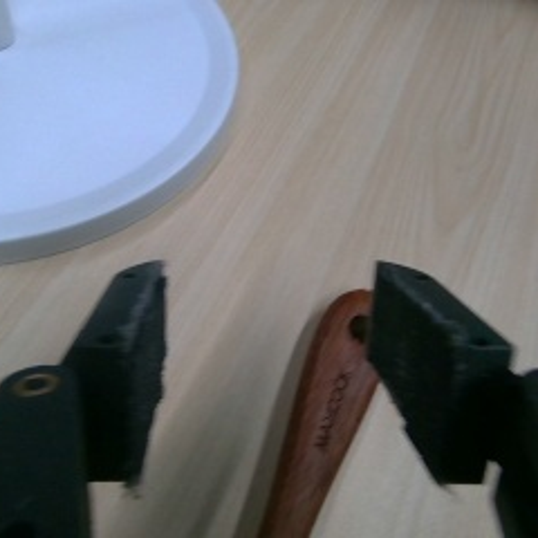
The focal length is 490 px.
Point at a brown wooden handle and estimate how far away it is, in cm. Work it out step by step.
Pixel: (323, 420)
Edge pixels: (294, 408), (358, 427)
Span in pixels = sqrt((358 - 294)^2 + (427 - 408)^2) = 67 px
True span: about 1.9 cm
Distance = focal length * true span / span in pixels = 490 * 1.9 / 67 = 13.9 cm
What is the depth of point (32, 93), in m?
0.190
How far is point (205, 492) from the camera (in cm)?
13.7
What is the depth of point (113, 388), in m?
0.074
